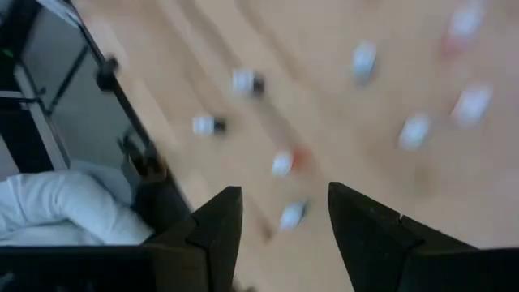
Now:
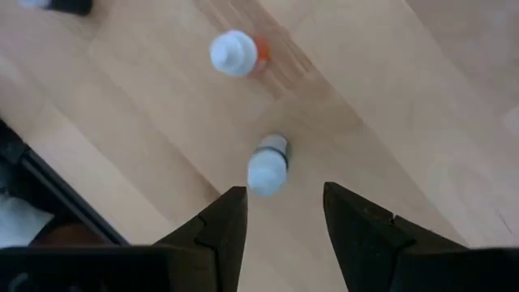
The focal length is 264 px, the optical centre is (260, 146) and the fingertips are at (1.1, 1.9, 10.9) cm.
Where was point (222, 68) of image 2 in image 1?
[275, 173]
